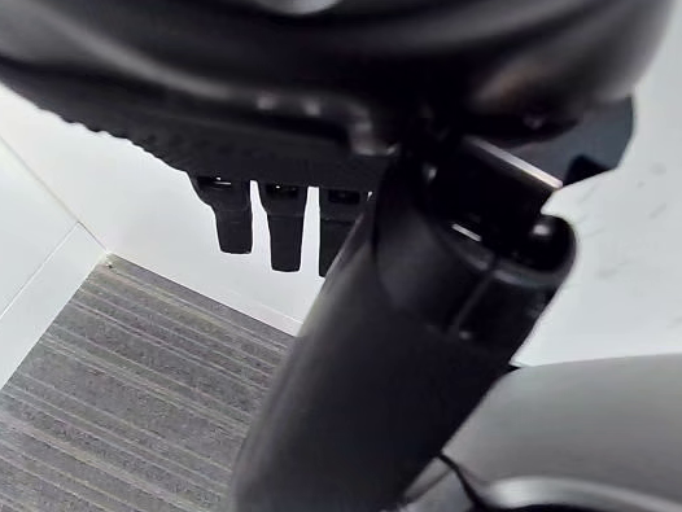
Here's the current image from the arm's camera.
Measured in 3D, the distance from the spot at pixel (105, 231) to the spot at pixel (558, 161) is 61 centimeters.
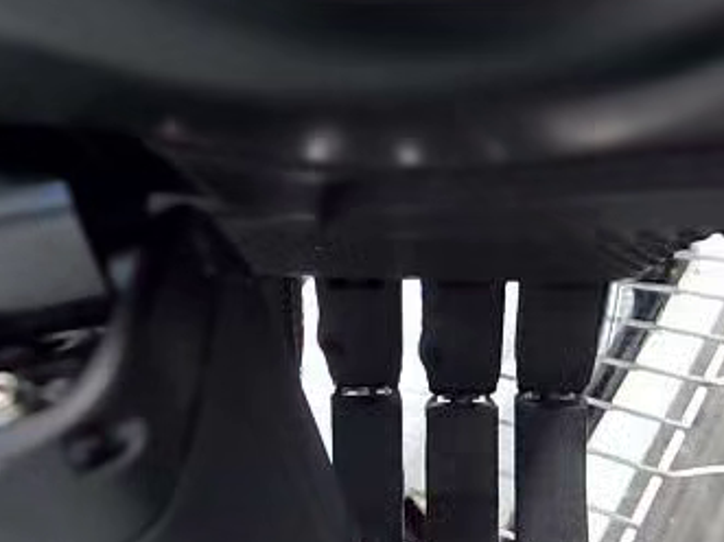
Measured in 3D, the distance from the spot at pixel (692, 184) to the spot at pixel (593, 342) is 7 centimeters.
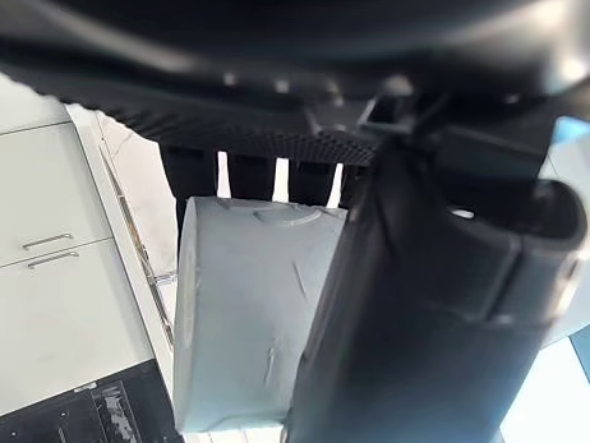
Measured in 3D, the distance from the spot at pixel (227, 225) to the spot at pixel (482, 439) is 7 centimeters.
